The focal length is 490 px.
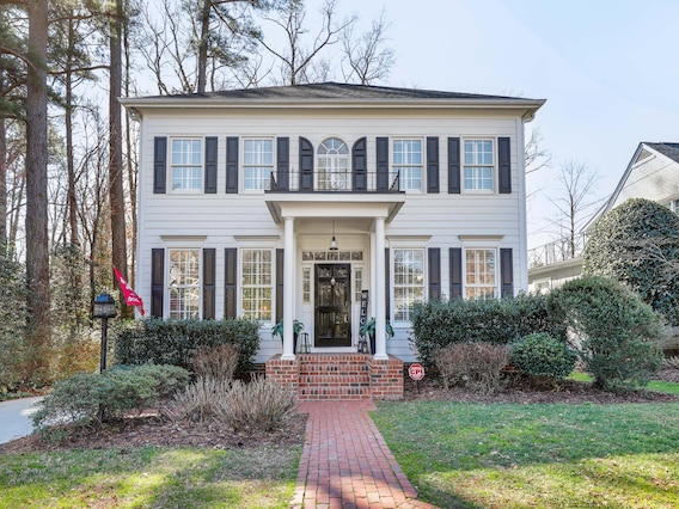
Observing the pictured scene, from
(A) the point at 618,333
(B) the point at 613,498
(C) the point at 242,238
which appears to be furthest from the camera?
(C) the point at 242,238

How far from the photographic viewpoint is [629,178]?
19.8 meters

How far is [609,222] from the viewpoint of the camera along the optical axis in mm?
14231

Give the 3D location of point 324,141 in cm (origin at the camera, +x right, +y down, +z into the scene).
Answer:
(-37, -280, 1213)

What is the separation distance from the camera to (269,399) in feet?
20.4

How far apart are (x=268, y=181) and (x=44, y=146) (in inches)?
220

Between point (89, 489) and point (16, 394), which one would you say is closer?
point (89, 489)

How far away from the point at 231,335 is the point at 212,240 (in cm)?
270

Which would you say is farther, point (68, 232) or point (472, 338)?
point (68, 232)

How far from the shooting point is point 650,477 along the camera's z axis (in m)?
4.42

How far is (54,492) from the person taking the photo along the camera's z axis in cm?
414

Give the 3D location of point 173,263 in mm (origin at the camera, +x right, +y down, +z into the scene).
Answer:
(-3995, 217, 11830)

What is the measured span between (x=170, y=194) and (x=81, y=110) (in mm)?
8902

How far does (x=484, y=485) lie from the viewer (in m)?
4.20

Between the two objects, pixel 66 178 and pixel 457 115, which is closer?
pixel 457 115

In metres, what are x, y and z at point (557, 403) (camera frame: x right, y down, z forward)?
(3.63, 2.47, 8.13)

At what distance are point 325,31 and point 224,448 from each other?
2126 centimetres

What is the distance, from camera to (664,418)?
6669 millimetres

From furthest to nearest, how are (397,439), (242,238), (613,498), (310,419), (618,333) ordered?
(242,238) > (618,333) > (310,419) > (397,439) > (613,498)

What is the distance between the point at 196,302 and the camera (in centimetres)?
1174

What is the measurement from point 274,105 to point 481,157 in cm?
525

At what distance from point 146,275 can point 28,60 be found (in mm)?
5729

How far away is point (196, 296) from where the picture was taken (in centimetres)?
1175
